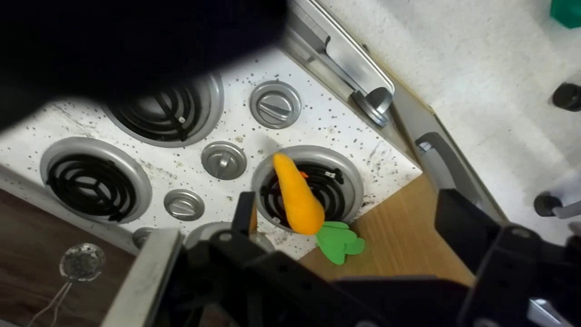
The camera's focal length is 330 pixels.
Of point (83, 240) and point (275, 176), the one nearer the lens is point (275, 176).
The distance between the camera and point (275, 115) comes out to 35.1 cm.
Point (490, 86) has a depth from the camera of 91.5 cm.
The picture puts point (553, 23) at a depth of 81.1 cm.
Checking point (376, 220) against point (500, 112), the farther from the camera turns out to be point (500, 112).
